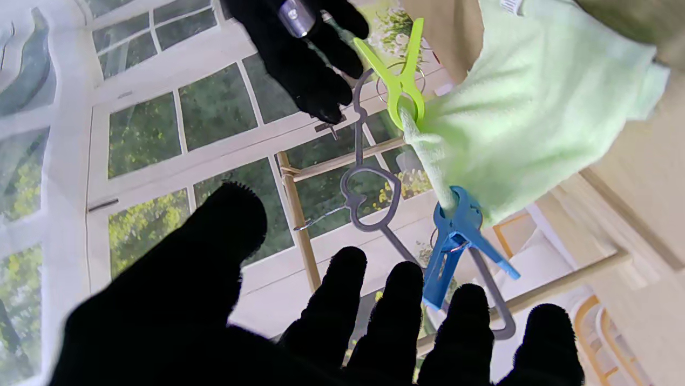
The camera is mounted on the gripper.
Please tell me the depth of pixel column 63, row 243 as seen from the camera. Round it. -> 25 inches
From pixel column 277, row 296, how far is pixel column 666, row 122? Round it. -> 22 inches
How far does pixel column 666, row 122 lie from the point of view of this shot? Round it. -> 9 inches
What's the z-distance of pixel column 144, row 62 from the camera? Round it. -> 31 inches
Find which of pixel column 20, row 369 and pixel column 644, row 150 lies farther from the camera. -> pixel column 20, row 369
